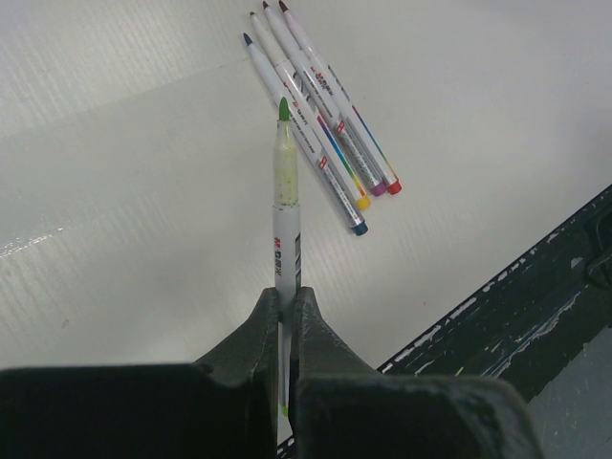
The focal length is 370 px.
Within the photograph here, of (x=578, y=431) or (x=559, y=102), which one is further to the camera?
(x=578, y=431)

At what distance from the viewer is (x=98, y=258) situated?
18.1cm

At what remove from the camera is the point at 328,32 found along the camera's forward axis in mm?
230

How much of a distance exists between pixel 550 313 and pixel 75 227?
36.2cm

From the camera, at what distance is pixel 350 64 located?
0.777ft

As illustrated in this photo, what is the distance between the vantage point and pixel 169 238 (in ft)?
0.639

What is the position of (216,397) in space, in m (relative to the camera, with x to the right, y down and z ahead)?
(-0.011, 0.018, 0.042)

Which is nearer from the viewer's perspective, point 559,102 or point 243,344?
point 243,344

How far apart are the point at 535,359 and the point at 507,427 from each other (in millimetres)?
340

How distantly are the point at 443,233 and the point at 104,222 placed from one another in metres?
0.219

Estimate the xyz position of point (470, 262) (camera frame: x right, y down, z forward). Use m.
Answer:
(0.124, 0.023, 0.286)

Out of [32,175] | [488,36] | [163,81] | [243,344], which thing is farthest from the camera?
[488,36]

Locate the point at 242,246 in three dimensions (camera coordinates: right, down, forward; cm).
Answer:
(-3.9, 0.8, 21.1)

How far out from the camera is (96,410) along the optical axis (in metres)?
0.035

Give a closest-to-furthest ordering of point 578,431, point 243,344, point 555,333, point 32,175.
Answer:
point 243,344 → point 32,175 → point 555,333 → point 578,431

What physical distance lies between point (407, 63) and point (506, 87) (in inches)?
3.92

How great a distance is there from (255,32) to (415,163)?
134mm

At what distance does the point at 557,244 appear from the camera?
328 millimetres

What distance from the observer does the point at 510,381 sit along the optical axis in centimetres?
30.0

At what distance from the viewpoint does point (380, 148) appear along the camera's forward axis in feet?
0.790

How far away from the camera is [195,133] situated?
0.198 metres

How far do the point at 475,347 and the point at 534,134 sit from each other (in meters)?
0.185

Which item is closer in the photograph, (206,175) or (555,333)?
(206,175)
